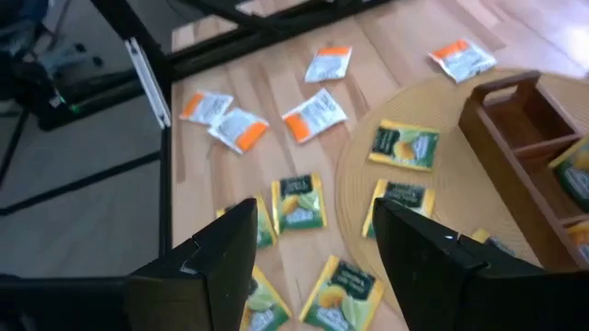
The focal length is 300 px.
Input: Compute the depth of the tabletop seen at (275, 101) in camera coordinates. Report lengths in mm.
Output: 488 mm
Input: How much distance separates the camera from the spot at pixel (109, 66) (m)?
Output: 2.146 m
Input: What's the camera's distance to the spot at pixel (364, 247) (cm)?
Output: 33.3 cm
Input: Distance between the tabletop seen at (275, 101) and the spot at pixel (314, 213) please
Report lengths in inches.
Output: 8.2 in
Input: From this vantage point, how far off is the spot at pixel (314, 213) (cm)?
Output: 36.7 cm
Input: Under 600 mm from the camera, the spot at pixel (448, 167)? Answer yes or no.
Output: Yes
